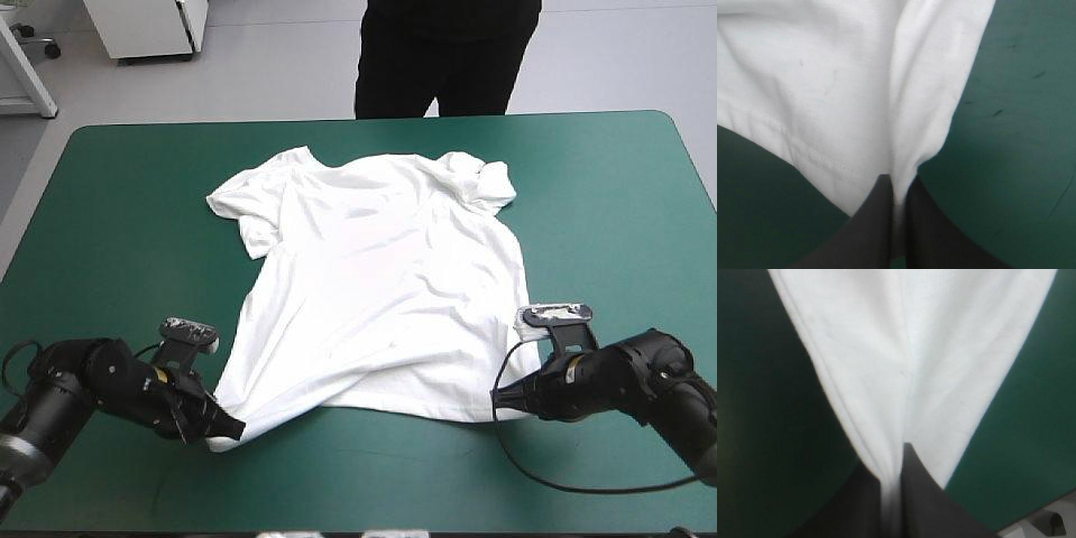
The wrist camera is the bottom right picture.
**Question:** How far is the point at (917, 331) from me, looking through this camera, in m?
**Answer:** ~0.171 m

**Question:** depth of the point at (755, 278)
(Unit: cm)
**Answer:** ~14.8 cm

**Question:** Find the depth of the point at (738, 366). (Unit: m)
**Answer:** ~0.156 m

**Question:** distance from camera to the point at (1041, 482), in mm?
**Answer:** ~225 mm

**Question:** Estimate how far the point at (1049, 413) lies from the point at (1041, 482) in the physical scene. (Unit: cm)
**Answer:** ~5.0 cm

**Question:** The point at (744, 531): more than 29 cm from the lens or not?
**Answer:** No

